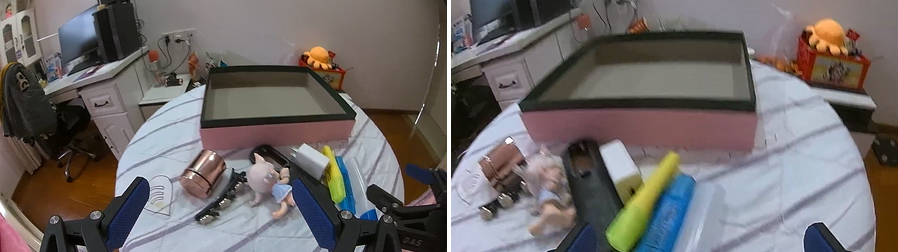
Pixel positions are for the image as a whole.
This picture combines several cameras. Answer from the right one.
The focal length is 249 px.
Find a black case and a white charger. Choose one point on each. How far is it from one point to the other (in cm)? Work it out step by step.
Black case: at (591, 192), depth ~ 20.6 cm
White charger: at (621, 170), depth ~ 19.3 cm
Difference across the image ~ 4.0 cm
Depth difference = 20.6 - 19.3 = 1.3 cm
Distance = sqrt(difference across the image**2 + depth difference**2) = sqrt(4.0**2 + 1.3**2) = 4.2 cm
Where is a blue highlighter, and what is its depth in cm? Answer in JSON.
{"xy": [664, 229], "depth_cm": 17.8}
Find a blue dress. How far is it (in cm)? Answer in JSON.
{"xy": [550, 196], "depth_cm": 17.8}
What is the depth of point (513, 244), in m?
0.17
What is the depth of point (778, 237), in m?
0.18
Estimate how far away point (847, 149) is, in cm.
25.1
